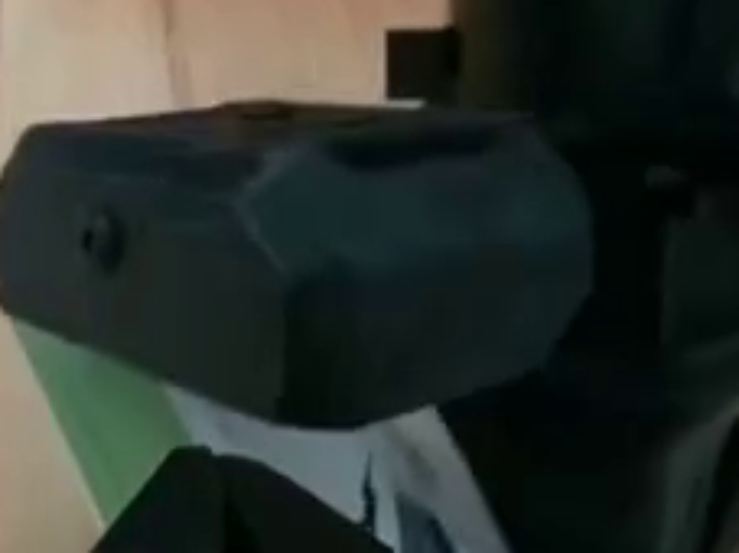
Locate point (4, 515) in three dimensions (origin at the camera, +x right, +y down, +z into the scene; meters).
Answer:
(-0.058, 0.038, 0.158)

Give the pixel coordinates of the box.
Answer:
(109, 437)

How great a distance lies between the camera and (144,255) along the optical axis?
0.099 metres

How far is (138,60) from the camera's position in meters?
0.252

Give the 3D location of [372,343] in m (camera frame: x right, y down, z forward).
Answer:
(0.000, 0.006, 0.094)

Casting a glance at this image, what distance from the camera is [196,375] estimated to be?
0.097 metres

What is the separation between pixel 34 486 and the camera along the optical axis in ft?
0.535

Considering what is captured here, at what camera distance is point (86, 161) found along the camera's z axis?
10.4 centimetres

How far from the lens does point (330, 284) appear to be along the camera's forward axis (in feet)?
0.299

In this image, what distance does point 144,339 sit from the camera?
101 millimetres

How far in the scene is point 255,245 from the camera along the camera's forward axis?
0.300 ft
